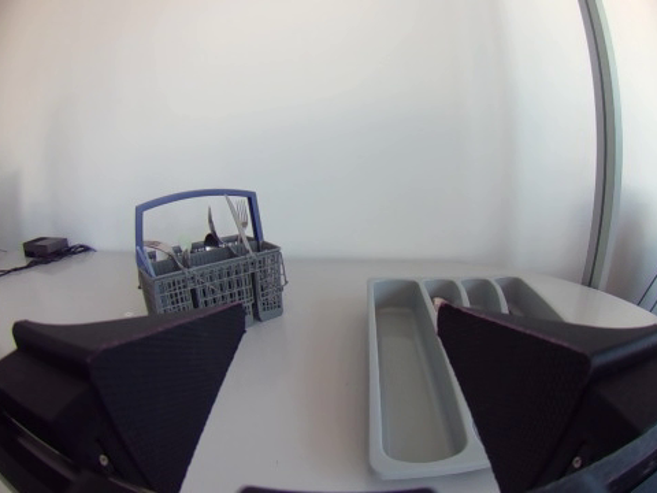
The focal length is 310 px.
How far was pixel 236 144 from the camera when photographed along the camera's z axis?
2.559 feet

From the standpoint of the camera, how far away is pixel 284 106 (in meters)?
0.740

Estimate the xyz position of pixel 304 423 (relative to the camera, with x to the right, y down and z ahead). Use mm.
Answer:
(-27, 183, 284)

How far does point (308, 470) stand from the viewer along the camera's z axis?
224 millimetres

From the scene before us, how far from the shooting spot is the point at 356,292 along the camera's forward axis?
1.997ft

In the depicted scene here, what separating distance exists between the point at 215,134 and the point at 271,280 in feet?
1.661

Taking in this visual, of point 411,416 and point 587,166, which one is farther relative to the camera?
point 587,166

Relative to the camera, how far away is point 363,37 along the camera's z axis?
2.192ft

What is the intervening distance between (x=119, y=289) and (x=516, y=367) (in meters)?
0.767

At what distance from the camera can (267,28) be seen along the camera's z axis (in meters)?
0.683

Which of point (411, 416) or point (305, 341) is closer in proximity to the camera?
point (411, 416)

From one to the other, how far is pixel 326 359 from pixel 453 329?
0.336m

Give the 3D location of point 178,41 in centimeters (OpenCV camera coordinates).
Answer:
(-46.5, -60.7, 71.1)

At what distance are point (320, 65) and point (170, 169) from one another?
0.520m

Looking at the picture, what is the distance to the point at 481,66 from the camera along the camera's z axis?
64.8 cm

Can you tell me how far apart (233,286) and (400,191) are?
49.5 centimetres

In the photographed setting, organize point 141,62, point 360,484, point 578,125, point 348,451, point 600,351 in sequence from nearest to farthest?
1. point 600,351
2. point 360,484
3. point 348,451
4. point 578,125
5. point 141,62

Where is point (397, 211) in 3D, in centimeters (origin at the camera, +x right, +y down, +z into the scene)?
(17.6, -8.9, 78.0)

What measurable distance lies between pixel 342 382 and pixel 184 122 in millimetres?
798

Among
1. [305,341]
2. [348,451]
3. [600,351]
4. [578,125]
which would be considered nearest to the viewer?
[600,351]

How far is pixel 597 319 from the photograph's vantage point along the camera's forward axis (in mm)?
392

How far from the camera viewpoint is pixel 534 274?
0.633m
